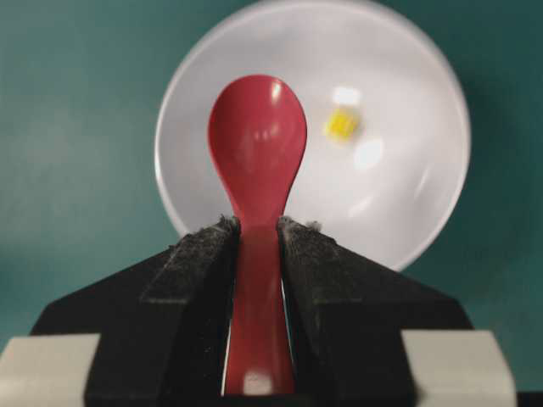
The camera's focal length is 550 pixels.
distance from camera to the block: 0.319 meters
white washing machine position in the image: not in view
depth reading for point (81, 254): 0.353 meters
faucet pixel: no faucet in this image
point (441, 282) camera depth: 0.315 meters
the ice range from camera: ice not visible
